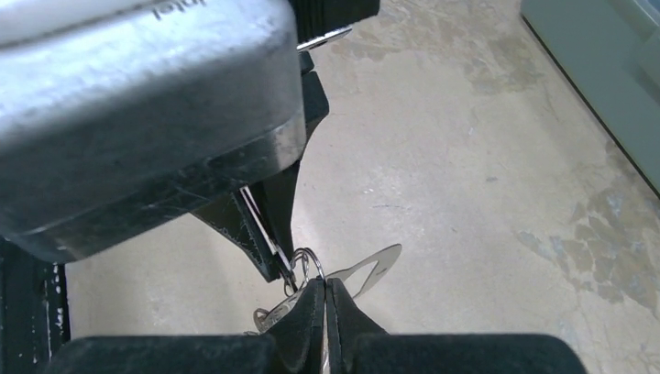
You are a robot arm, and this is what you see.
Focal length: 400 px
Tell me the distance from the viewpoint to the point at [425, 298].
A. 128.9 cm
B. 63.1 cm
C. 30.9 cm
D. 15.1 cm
C. 30.9 cm
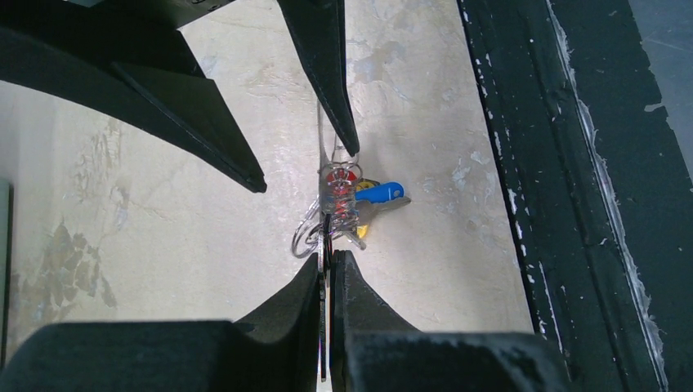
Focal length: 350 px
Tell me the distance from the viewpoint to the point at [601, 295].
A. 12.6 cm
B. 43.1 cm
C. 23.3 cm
C. 23.3 cm
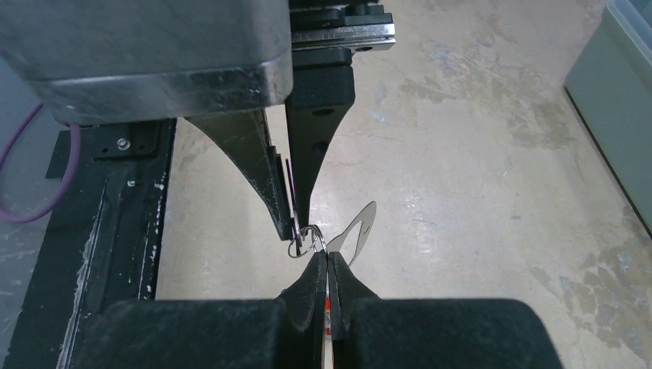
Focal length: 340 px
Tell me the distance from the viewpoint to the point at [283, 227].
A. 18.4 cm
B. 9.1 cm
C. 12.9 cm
A. 18.4 cm
